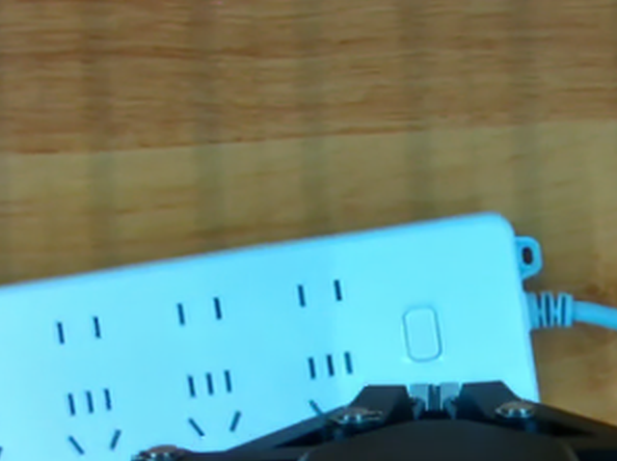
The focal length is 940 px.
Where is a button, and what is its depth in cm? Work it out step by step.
Pixel: (422, 320)
Opposite edges: (419, 310), (426, 359)
Apparent size = √((426 - 419)² + (359 - 310)²) = 49 px
True size ≈ 1.7 cm
Depth = focal length × true size / apparent size = 940 × 1.7 / 49 = 32.6 cm
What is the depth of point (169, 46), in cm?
35.3
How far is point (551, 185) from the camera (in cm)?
35.0
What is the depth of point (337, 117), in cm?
35.2
